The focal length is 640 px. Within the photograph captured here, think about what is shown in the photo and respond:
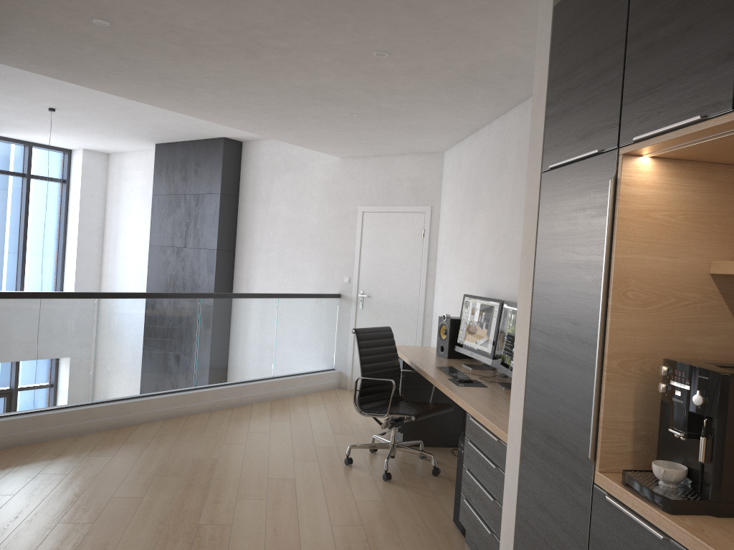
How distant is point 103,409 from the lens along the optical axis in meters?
5.06

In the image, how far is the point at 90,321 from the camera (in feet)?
16.5

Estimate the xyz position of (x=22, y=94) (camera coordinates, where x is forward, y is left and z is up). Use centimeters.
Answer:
(669, 363, 190)

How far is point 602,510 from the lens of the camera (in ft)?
6.58

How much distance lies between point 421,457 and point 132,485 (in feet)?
6.88

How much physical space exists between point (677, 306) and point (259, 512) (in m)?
2.60

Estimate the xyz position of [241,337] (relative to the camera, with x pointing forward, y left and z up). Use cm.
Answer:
(629, 125, -62)

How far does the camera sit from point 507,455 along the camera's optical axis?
9.20ft

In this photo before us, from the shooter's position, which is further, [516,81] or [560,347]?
[516,81]

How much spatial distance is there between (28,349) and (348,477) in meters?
2.51

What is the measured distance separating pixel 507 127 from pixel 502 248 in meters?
0.92

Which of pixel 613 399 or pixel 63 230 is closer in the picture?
pixel 613 399

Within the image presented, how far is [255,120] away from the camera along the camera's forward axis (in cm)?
577

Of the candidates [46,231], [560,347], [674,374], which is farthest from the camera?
[46,231]

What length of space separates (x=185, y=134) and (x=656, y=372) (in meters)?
7.38

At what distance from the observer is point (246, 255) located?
8.44 metres

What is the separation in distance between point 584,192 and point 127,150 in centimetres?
917

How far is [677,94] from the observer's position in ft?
5.78

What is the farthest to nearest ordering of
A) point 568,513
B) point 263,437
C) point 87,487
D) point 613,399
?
1. point 263,437
2. point 87,487
3. point 568,513
4. point 613,399

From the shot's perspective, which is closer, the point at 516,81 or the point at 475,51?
the point at 475,51

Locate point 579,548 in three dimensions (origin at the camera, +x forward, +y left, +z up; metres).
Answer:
(2.13, -0.71, -0.92)

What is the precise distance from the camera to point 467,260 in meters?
5.61

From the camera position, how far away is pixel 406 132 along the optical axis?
5.84 m
